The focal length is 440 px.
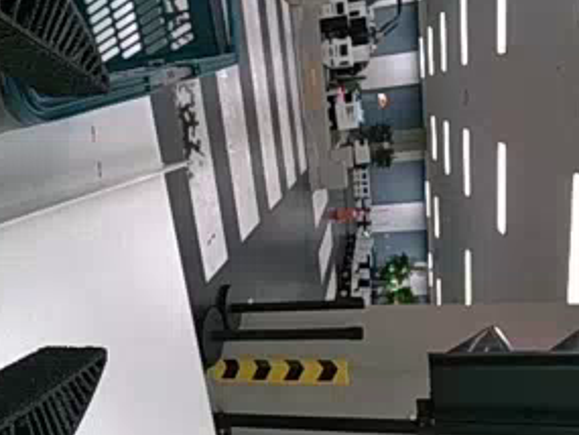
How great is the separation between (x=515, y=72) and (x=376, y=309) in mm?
3871

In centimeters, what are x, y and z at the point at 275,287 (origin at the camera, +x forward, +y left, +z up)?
(416.4, 13.8, -66.4)

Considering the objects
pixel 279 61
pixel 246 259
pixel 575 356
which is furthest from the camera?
pixel 279 61

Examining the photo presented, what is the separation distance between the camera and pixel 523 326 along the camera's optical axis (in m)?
2.632

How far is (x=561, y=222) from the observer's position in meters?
4.208

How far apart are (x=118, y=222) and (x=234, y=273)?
2632 mm

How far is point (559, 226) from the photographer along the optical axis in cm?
424.8

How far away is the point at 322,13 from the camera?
8309mm

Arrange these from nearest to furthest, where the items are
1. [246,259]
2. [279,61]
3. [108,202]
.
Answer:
[108,202]
[246,259]
[279,61]

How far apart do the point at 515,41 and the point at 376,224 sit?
8.298 m

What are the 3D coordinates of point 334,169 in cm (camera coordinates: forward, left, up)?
(672.3, -66.9, 72.2)

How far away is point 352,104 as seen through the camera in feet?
29.296

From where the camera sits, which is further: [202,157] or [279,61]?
[279,61]

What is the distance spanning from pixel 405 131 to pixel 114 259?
42.606 ft

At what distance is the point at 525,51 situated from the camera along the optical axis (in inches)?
193.80

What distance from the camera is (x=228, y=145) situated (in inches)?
122.79

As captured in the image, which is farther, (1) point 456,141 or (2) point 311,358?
(1) point 456,141

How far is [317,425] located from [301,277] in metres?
3.845

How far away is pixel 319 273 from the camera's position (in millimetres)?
6982

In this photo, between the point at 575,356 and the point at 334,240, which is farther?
the point at 334,240

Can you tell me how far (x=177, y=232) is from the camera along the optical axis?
7.403 feet

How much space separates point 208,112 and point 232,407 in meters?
1.816

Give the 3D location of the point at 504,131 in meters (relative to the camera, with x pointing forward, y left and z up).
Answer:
(5.812, -2.788, 1.121)
